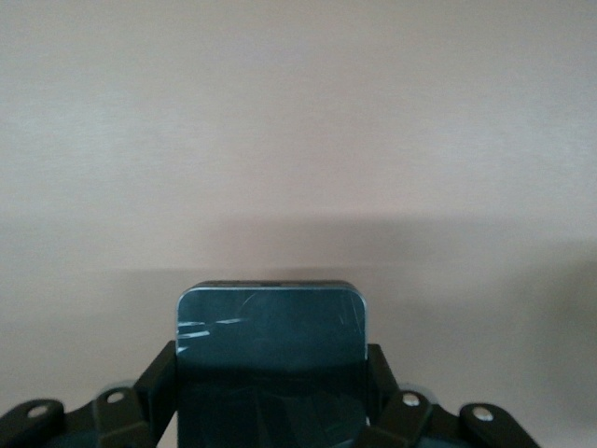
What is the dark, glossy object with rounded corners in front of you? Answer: It looks like a smartphone with its screen off.
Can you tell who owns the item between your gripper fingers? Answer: No, I can't tell who owns it from the photo.
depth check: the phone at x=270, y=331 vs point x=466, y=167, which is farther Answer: point x=466, y=167
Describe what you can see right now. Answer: A dark, phone-like object with rounded corners stands between two black gripper fingers, in front of a plain, pale surface with soft shadows.
